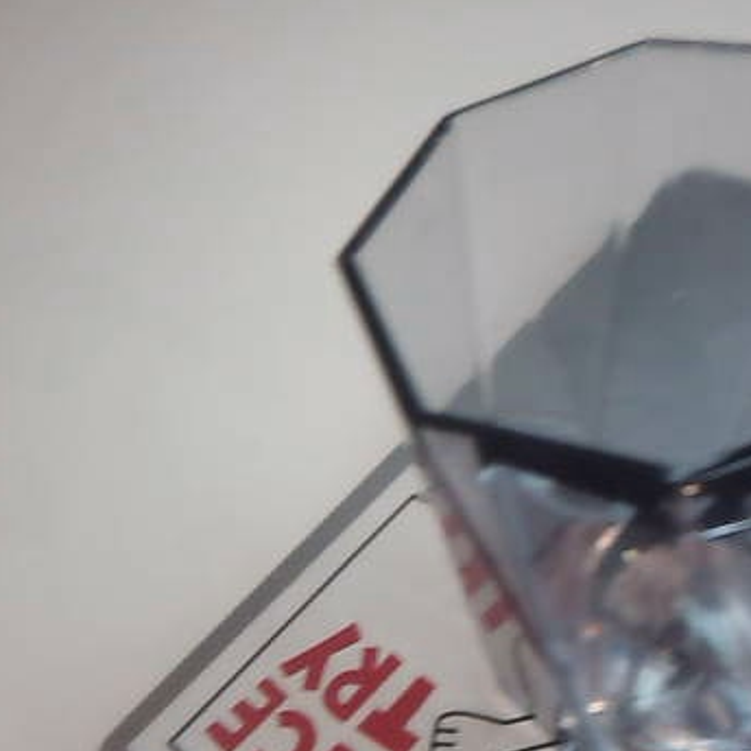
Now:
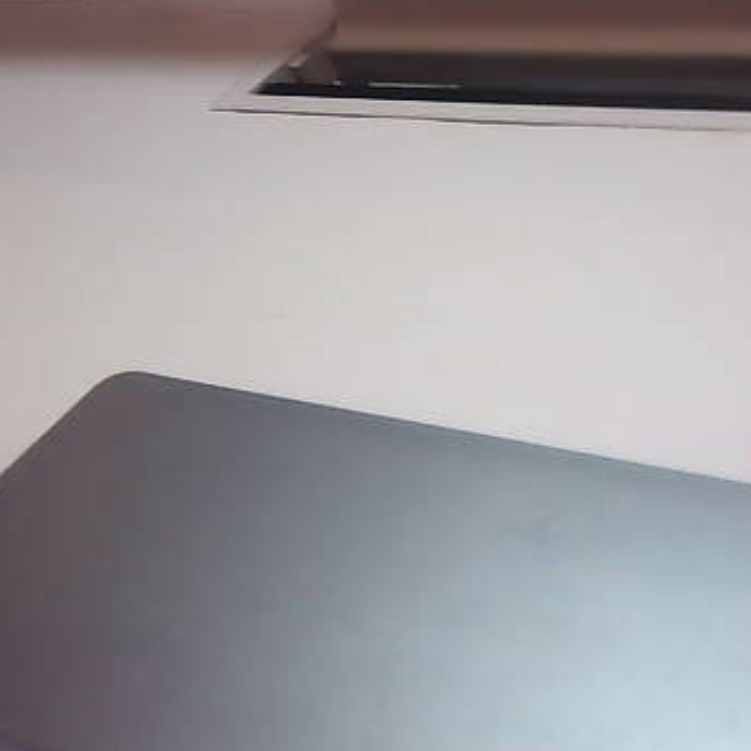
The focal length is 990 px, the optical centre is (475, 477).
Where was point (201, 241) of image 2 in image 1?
[721, 40]
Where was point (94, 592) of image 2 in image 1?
[697, 360]
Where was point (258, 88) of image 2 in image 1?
out of view
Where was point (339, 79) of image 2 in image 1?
out of view
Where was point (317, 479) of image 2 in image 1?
out of view
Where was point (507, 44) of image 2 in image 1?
out of view
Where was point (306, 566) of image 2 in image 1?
out of view
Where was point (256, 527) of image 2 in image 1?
out of view
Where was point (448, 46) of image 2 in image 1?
out of view
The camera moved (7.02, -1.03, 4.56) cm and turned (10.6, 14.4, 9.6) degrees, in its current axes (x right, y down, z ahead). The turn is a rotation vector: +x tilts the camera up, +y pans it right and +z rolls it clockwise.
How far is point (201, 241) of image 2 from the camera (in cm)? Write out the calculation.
In image 1: (721, 40)
Lens distortion: small
Corrected for the turn = (721, 40) rotated by (-10.6, -14.4, -9.6) degrees = (406, 240)
Shift in x = 406 - 201 = 205 px
Pixels from centre = 406 - 475 = -69 px
Depth = (focal length * move right - pixels from centre * move ahead) / shift = (990 * 7.02 - (-69) * 4.56) / 205 = (6949.8 - (-314.64)) / 205 = 7264.44 / 205 = 35.4 cm
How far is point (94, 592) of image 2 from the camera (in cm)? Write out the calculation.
In image 1: (697, 360)
Lens distortion: small
Corrected for the turn = (697, 360) rotated by (-10.6, -14.4, -9.6) degrees = (438, 531)
Shift in x = 438 - 94 = 344 px
Pixels from centre = 438 - 475 = -37 px
Depth = (focal length * move right - pixels from centre * move ahead) / shift = (990 * 7.02 - (-37) * 4.56) / 344 = (6949.8 - (-168.72)) / 344 = 7118.52 / 344 = 20.7 cm
